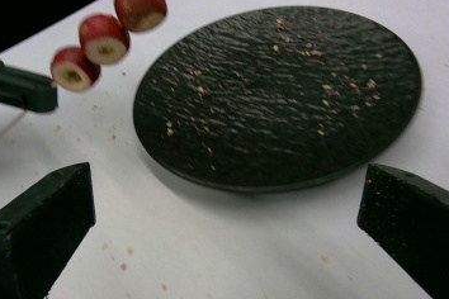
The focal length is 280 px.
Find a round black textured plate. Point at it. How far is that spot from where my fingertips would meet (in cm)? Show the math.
Where the fingertips would meet: pixel (221, 162), depth ≈ 11.2 cm
Round black textured plate: pixel (278, 98), depth ≈ 21.1 cm
Forward = object depth - fingertip depth = 21.1 - 11.2 = 9.9 cm
Right of the fingertips ≈ 5.1 cm
Down from the fingertips ≈ -4.4 cm
Straight-line distance = √(forward² + right² + down²) = √(9.9² + 5.1² + (-4.4)²) = 12.0 cm
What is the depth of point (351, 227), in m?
0.150
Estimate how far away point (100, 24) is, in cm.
15.2
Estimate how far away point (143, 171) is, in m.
0.212
